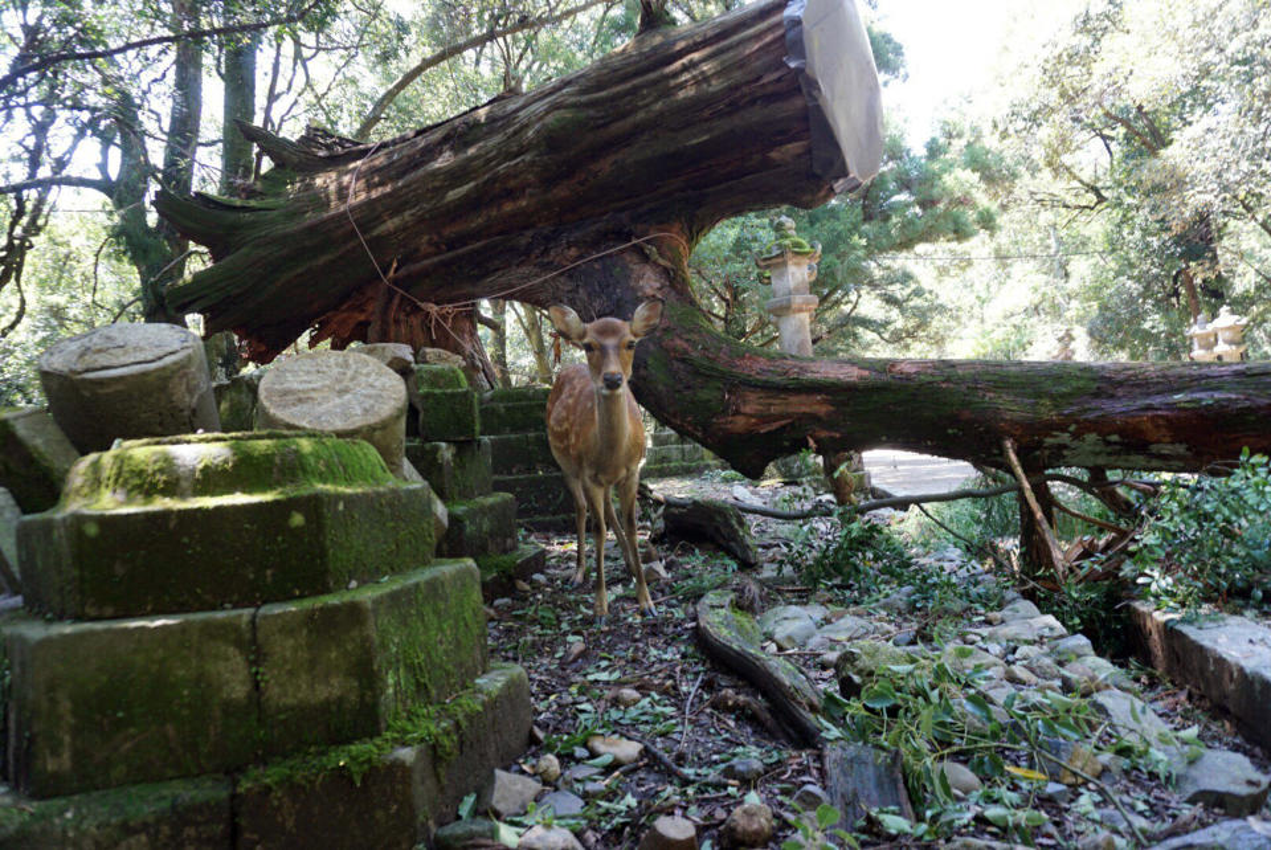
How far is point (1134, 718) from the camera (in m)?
2.611
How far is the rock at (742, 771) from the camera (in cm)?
239.6
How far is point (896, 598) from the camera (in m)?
4.262
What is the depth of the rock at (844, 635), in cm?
375.0
